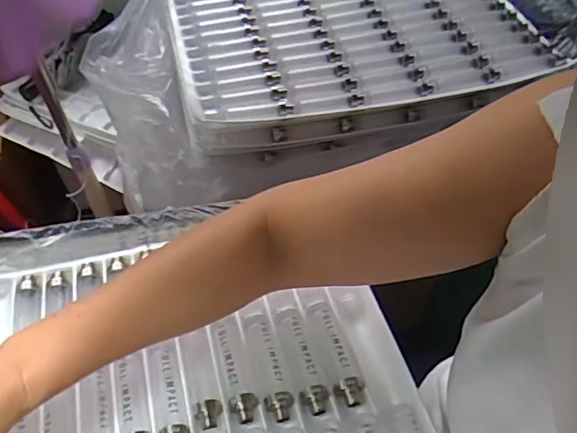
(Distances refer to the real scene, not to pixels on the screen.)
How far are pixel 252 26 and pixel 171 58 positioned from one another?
0.405 feet

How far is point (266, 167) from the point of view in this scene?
62.8cm

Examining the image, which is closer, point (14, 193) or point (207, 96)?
point (207, 96)

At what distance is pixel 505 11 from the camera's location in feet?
2.393

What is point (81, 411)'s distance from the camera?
0.373m

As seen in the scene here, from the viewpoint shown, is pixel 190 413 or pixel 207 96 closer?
pixel 190 413

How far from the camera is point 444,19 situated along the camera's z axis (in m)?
0.715

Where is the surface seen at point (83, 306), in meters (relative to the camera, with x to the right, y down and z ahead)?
(-0.131, 0.057, 0.323)

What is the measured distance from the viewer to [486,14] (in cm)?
72.3

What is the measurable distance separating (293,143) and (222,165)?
0.089 meters

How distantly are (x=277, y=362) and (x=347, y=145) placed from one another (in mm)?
320

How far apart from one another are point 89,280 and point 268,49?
15.16 inches

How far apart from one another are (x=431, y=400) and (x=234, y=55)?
17.98 inches

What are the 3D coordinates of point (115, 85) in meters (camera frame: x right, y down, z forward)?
(-0.217, -0.164, 0.635)

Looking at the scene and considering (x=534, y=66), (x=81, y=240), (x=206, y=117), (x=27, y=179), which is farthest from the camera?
(x=27, y=179)

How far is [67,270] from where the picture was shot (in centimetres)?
46.1

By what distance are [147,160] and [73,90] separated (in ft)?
2.186

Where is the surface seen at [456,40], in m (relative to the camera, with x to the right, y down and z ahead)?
(0.211, -0.223, 0.690)

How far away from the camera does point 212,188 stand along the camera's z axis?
62.0 cm

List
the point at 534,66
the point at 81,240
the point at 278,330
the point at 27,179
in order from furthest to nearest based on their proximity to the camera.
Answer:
the point at 27,179
the point at 534,66
the point at 81,240
the point at 278,330

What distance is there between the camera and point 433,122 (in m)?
0.653

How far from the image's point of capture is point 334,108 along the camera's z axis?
2.016ft

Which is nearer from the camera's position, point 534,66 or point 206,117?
point 206,117
